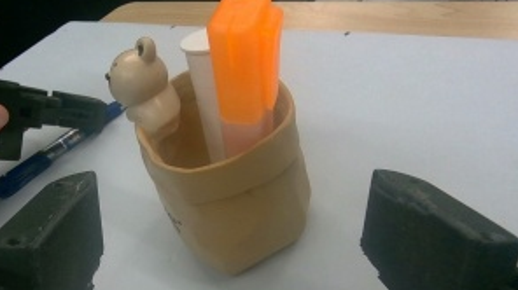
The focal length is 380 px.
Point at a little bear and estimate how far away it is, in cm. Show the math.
Position in the image: (140, 88)
Edge pixels: (124, 52), (166, 135)
Size in the image = √((166 - 124)² + (135 - 52)²) = 93 px
Actual size ≈ 3.8 cm
Distance = focal length × actual size / size in the image = 380 × 3.8 / 93 = 15.5 cm
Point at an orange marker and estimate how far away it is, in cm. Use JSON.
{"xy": [244, 28], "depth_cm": 10.7}
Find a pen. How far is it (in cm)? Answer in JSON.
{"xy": [9, 184], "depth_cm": 28.8}
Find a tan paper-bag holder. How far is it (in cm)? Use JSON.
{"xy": [235, 201], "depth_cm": 15.1}
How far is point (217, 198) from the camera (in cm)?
14.8
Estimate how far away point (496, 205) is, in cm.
18.2
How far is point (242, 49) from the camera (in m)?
0.111
